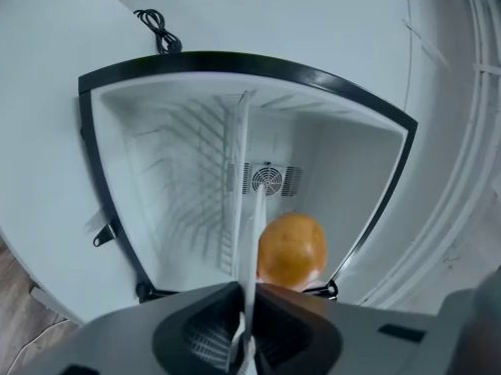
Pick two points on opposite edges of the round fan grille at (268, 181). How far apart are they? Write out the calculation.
Actual size ≈ 8.2 cm
Edge pixels: (252, 181), (282, 181)
Size in pixels = 282 - 252 = 30 px
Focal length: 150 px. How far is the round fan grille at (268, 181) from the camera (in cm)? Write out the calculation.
Distance from the camera = focal length · actual size / size in pixels = 150 · 8.2 / 30 = 41.0 cm
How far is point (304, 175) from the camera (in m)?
0.399
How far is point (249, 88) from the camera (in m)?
0.135
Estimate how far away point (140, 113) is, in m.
0.191
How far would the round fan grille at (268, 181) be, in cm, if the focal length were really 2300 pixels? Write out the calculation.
Distance from the camera = focal length · actual size / size in pixels = 2300 · 8.2 / 30 = 628.7 cm
